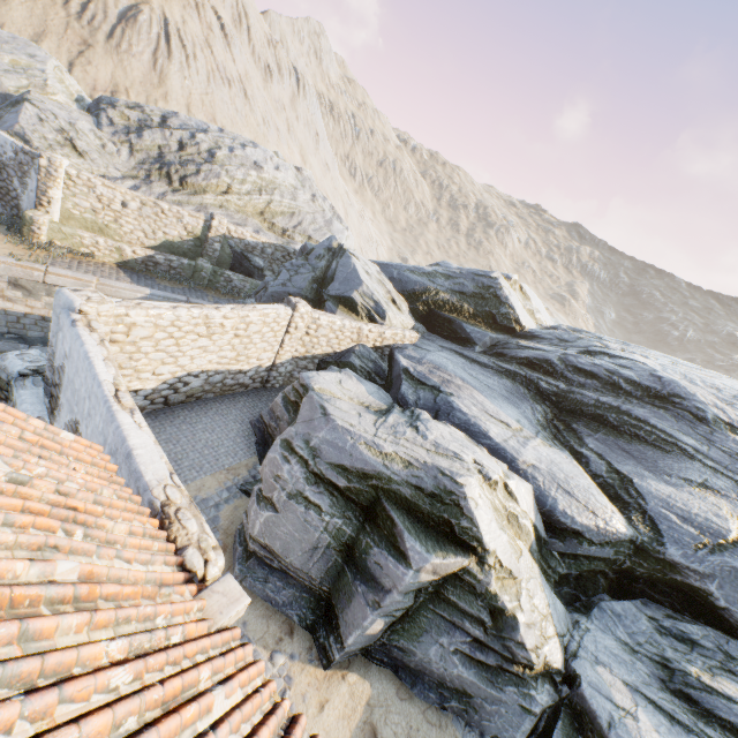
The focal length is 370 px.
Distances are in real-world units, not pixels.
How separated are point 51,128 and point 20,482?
23.1 meters

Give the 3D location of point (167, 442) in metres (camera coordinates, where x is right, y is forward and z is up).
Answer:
(-4.91, 9.00, -1.79)

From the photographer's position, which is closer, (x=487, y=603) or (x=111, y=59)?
(x=487, y=603)

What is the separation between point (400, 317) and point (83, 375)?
39.8ft

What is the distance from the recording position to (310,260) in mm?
16641

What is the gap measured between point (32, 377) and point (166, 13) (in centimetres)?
5811

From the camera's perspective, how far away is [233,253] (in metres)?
18.6

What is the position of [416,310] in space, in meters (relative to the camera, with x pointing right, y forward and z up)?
(2.43, 18.72, 2.95)

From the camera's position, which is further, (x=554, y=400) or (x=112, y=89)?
(x=112, y=89)

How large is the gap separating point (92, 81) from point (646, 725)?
54.6m

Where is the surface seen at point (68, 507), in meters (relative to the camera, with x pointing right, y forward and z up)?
(-2.46, 3.02, -1.14)

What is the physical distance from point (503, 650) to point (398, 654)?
1.87m

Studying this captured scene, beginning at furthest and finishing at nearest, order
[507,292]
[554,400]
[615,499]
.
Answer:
[507,292] > [554,400] > [615,499]

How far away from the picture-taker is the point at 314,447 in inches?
282

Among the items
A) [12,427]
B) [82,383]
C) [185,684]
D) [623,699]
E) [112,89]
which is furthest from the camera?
[112,89]

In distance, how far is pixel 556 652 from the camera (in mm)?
7000

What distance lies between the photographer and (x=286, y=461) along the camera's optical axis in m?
7.04

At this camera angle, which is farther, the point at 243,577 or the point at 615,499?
the point at 615,499

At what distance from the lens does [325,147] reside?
7975cm

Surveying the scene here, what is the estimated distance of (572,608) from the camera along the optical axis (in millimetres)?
9062

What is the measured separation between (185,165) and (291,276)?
1171 cm

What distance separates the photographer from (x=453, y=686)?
263 inches

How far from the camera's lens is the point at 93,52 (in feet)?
120
